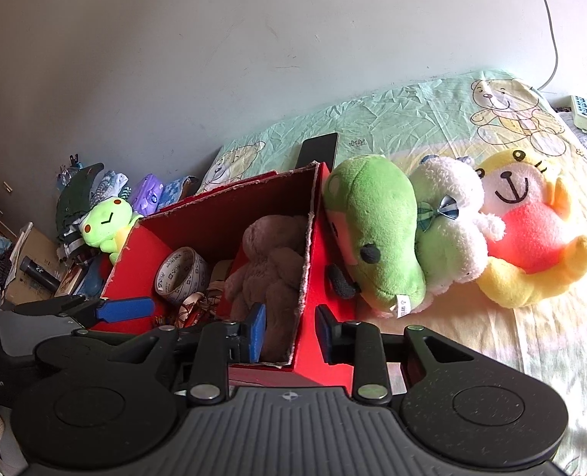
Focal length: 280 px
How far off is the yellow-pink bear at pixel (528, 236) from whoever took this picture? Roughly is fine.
Roughly 19 centimeters.

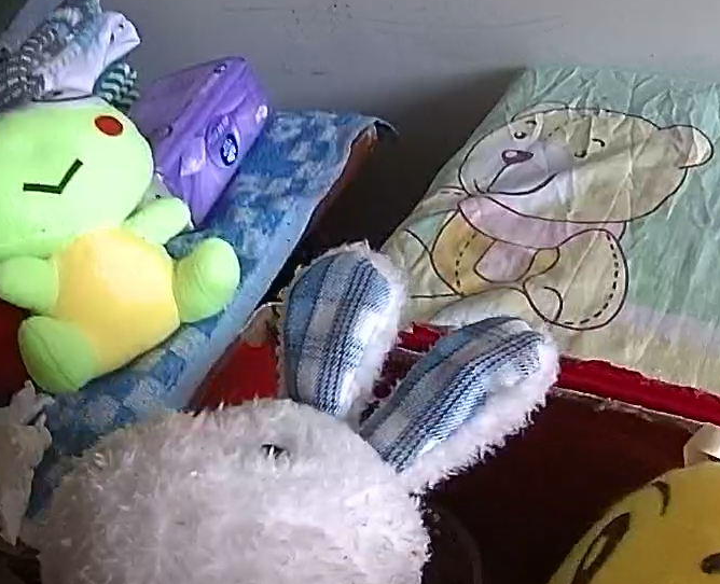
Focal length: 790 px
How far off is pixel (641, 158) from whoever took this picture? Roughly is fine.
Roughly 47 centimeters.

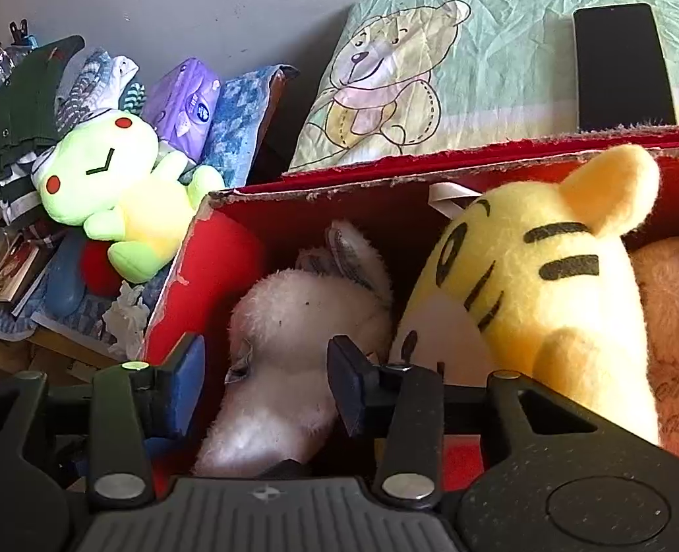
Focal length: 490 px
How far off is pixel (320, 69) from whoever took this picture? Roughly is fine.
Roughly 67 centimeters.

